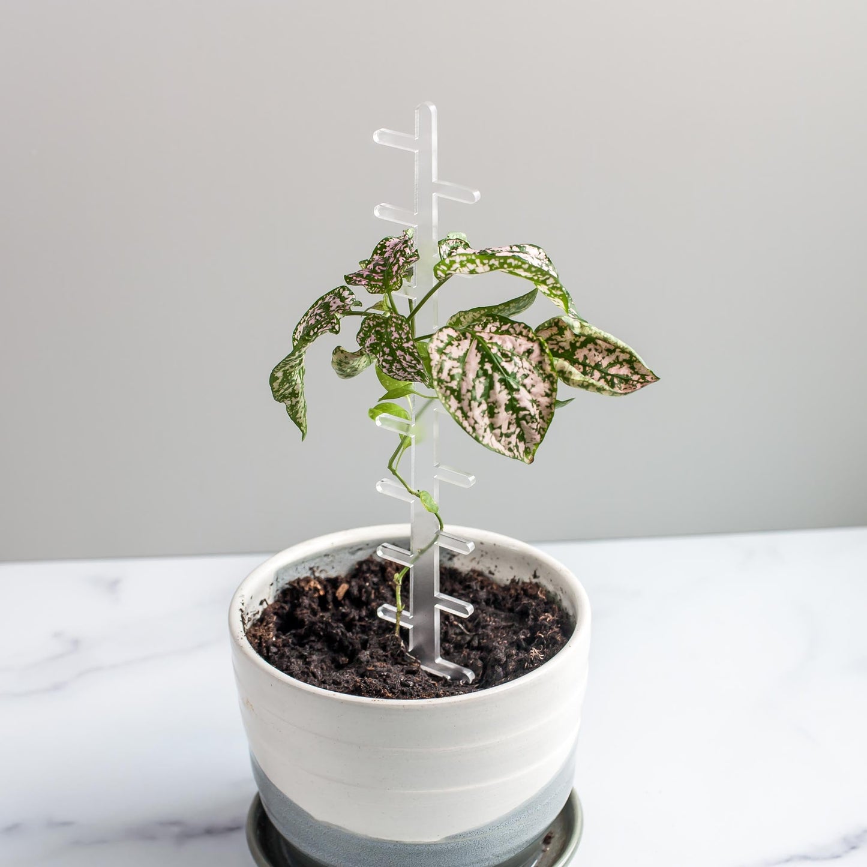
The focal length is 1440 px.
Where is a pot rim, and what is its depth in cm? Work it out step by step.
Location: (387, 531)
Edges: (229, 607), (588, 615)
Size in pixels = √((588 − 229)² + (615 − 607)²) = 359 px
Real size ≈ 13.2 cm
Depth = focal length × real size ÷ size in pixels = 1440 × 13.2 ÷ 359 = 52.9 cm
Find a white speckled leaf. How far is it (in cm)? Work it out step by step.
Location: (300, 343)
Edges: (286, 411), (338, 286)
Size in pixels = √((338 − 286)² + (411 − 286)²) = 135 px
Real size ≈ 4.6 cm
Depth = focal length × real size ÷ size in pixels = 1440 × 4.6 ÷ 135 = 49.1 cm
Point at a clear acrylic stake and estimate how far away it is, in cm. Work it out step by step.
Location: (426, 423)
Edges: (421, 107), (430, 670)
Size in pixels = √((430 − 421)² + (670 − 107)²) = 563 px
Real size ≈ 19.8 cm
Depth = focal length × real size ÷ size in pixels = 1440 × 19.8 ÷ 563 = 50.6 cm
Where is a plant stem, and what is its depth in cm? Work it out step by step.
Location: (413, 493)
Edges: (399, 634), (419, 395)
Size in pixels = √((419 − 399)² + (634 − 395)²) = 240 px
Real size ≈ 8.5 cm
Depth = focal length × real size ÷ size in pixels = 1440 × 8.5 ÷ 240 = 51.0 cm
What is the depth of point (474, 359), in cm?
43.0
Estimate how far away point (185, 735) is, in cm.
61.4
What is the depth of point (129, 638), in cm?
68.3
